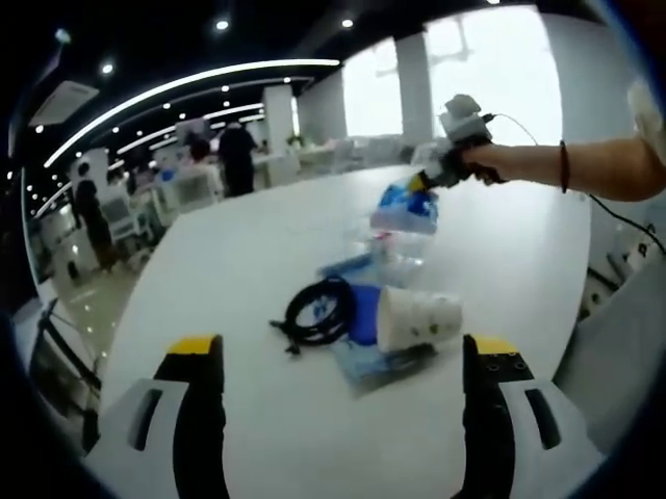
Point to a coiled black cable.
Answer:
(317, 310)

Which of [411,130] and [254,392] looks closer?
[254,392]

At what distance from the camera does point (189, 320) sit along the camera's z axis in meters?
0.28

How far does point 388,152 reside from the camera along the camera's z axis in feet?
8.30

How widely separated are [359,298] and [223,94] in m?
6.42

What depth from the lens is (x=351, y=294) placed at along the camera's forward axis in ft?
0.94

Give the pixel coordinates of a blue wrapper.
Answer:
[408,205]

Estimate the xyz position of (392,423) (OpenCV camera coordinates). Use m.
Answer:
(0.048, 0.170, 0.153)

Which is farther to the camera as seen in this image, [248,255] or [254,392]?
[248,255]

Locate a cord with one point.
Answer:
[624, 219]

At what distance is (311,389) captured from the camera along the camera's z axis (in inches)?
7.69

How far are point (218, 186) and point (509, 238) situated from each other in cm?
246.9

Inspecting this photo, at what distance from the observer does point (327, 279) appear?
334 mm

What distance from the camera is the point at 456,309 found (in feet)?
0.66

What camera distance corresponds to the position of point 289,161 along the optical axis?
2987mm

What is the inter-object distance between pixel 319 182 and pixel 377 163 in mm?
1875

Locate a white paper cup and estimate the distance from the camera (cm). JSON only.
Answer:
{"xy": [416, 317], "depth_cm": 19.3}

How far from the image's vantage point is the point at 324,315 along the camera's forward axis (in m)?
0.29

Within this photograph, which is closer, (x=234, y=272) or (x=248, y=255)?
(x=234, y=272)

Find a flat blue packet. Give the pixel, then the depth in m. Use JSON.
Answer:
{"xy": [364, 359], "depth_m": 0.218}

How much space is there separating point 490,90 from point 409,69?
1318 mm

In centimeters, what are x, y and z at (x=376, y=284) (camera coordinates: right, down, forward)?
(5.3, 6.2, 33.0)
